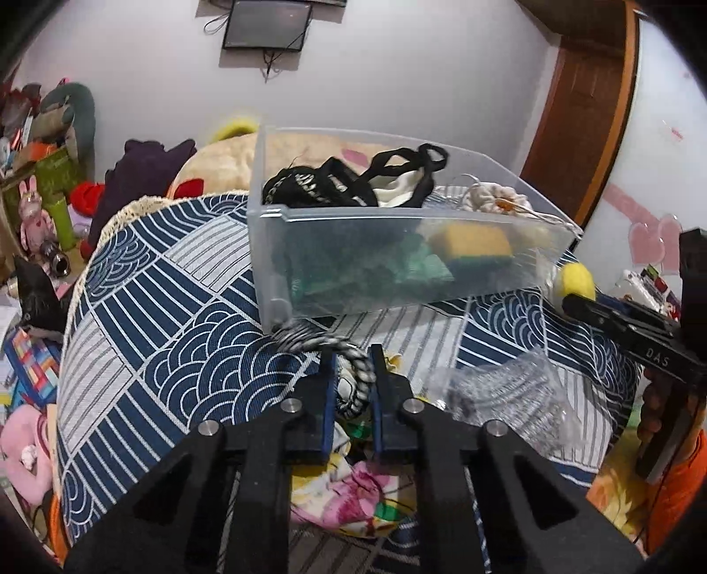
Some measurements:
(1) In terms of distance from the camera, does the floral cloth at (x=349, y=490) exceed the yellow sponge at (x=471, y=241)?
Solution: nope
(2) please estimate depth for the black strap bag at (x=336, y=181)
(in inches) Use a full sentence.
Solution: The black strap bag at (x=336, y=181) has a depth from the camera of 5.2 in.
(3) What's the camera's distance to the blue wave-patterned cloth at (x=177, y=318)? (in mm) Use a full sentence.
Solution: In this image, the depth of the blue wave-patterned cloth at (x=177, y=318) is roughly 141 mm.
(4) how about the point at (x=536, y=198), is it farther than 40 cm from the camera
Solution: nope
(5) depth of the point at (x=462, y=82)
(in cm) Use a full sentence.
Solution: The z-distance from the camera to the point at (x=462, y=82) is 131.4 cm.
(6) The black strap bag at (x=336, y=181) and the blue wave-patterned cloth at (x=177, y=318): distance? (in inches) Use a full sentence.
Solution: Between the black strap bag at (x=336, y=181) and the blue wave-patterned cloth at (x=177, y=318), the distance is 4.9 in.
